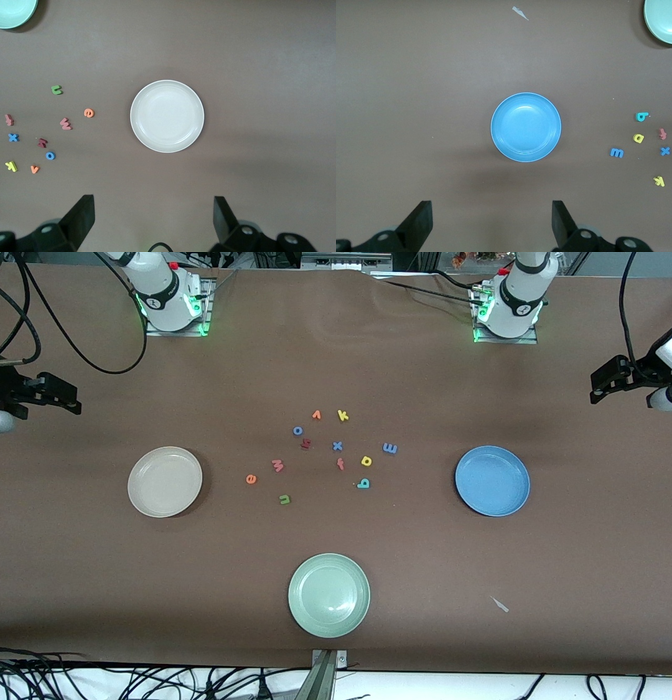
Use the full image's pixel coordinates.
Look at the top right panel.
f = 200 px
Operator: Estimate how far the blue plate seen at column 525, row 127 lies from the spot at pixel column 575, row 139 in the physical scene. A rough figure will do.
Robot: approx 15 cm
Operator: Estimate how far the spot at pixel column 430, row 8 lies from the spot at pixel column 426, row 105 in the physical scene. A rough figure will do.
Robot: approx 27 cm
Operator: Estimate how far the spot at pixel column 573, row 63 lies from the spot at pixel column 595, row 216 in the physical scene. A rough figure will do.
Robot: approx 47 cm
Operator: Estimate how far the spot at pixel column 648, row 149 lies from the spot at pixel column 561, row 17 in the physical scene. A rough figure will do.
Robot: approx 46 cm
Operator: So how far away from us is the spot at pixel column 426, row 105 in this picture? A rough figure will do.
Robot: It's 59 cm away.
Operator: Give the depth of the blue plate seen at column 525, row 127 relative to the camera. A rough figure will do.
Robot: Its depth is about 59 cm.
